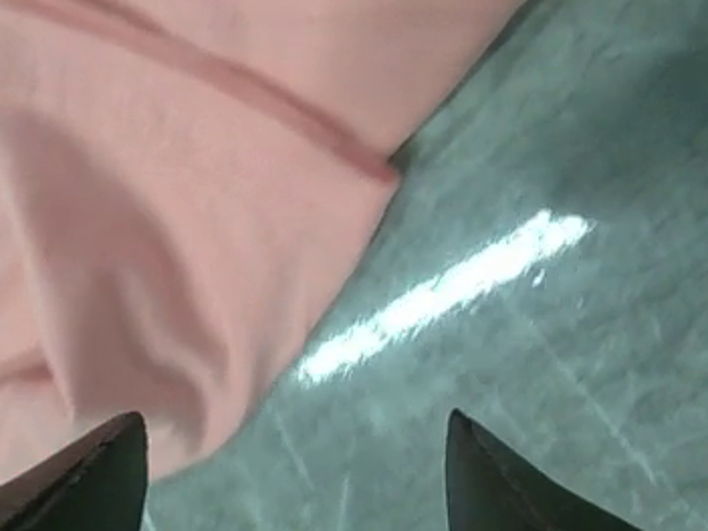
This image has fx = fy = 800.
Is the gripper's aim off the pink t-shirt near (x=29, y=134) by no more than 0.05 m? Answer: no
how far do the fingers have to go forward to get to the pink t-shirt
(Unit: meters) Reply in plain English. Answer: Roughly 0.112 m ahead of the tips.
